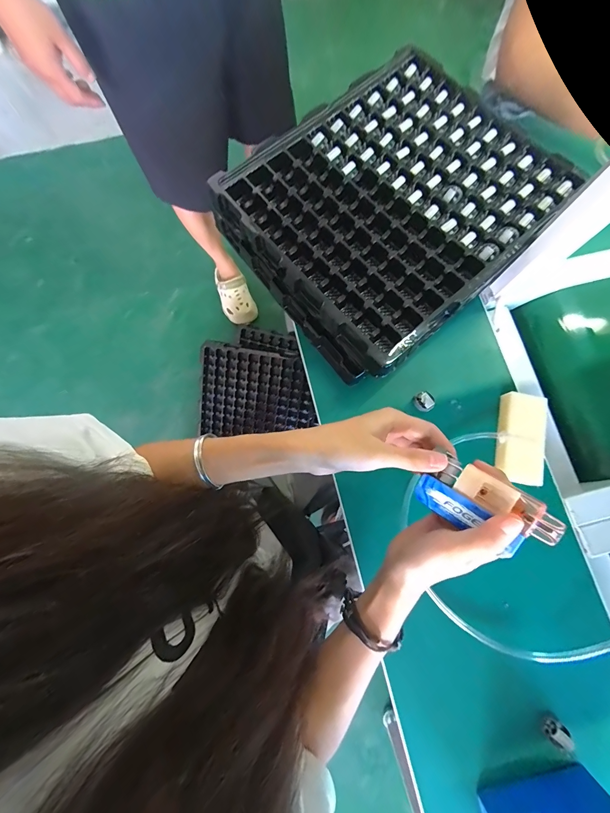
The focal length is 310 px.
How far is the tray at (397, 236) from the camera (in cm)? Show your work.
Edge pixels: (333, 367), (571, 161)
Actual size ≈ 47.0 cm
Apparent size = sqrt((571 - 333)^2 + (367 - 161)^2) = 315 px
Depth = focal length * actual size / apparent size = 310 * 47.0 / 315 = 46.3 cm
